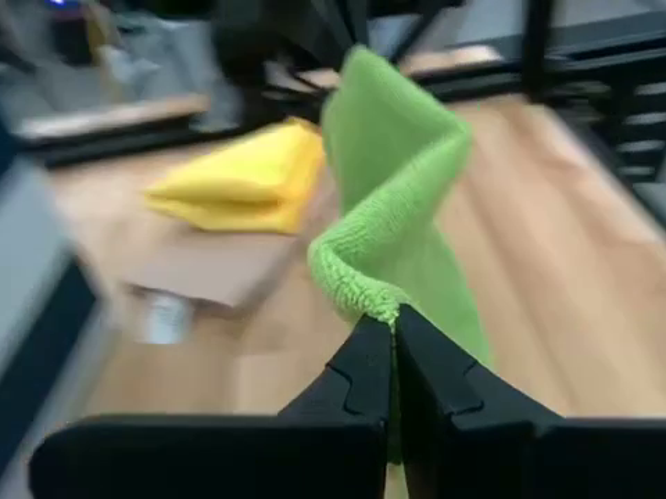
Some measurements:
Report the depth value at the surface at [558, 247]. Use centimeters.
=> 38.1 centimeters
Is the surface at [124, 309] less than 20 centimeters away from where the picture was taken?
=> no
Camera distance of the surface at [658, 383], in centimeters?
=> 28.1 centimeters
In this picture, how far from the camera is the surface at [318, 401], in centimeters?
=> 6.2 centimeters
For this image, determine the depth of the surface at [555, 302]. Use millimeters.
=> 339 millimeters
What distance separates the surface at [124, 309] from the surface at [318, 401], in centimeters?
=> 39.7 centimeters
